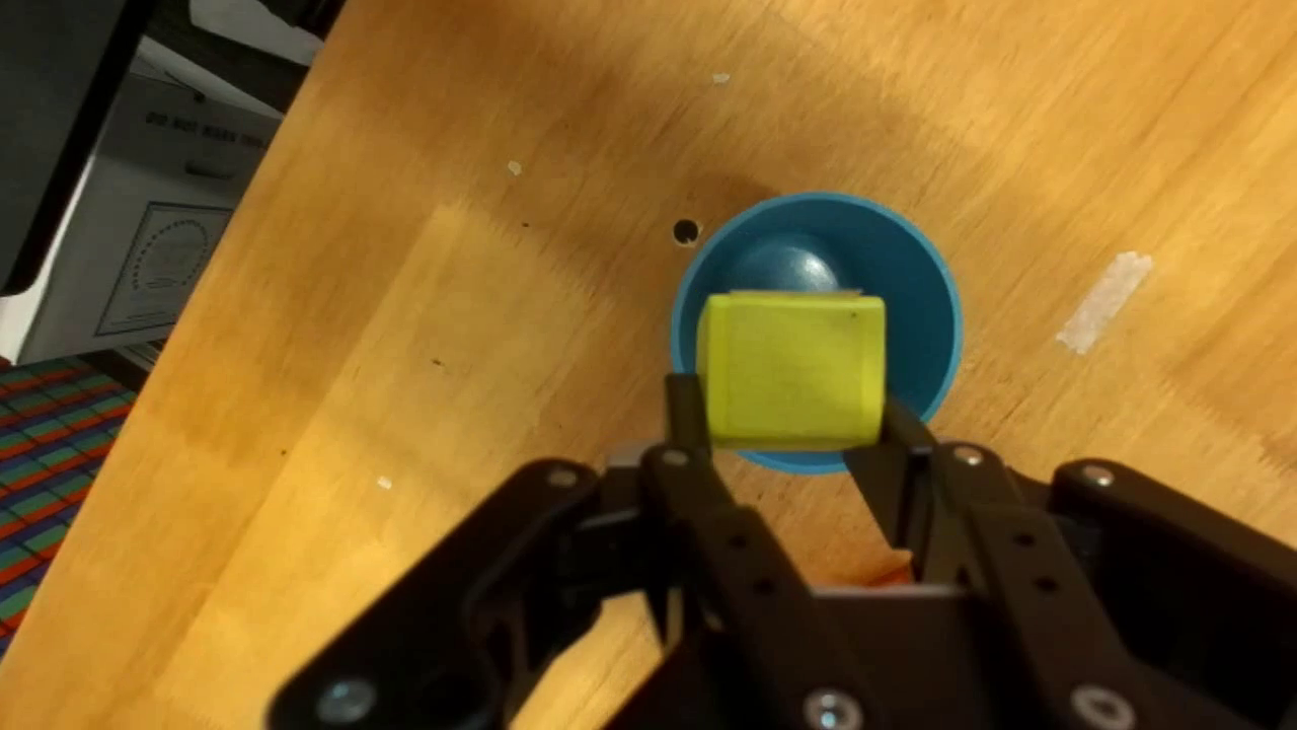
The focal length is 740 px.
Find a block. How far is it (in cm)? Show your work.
Location: (794, 369)
Edge pixels: (697, 371), (886, 371)
Size in the image = 886 - 697 = 189 px
True size ≈ 3.8 cm
Distance = focal length · true size / size in the image = 740 · 3.8 / 189 = 14.9 cm
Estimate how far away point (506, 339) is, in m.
0.299
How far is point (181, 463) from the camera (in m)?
0.322
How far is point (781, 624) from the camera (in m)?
0.081
